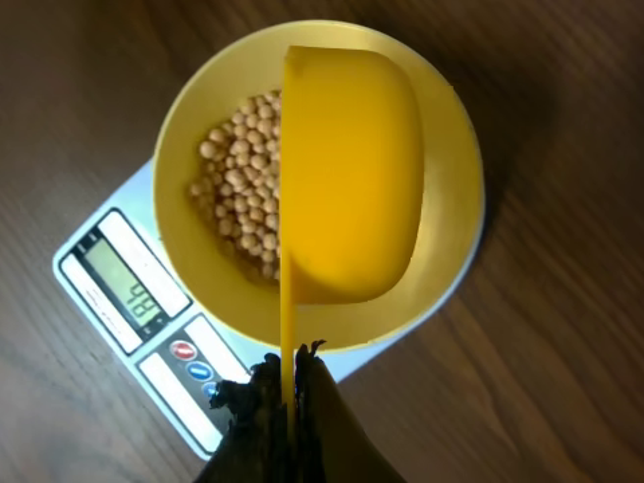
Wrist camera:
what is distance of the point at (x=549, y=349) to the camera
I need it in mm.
Approx. 241mm
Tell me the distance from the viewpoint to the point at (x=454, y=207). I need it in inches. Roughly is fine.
Approx. 7in
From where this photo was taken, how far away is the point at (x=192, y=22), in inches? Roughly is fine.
Approx. 9in
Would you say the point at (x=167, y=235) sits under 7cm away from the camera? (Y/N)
N
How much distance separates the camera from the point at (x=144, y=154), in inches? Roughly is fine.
Approx. 9in
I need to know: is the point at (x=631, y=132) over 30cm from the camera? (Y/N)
N
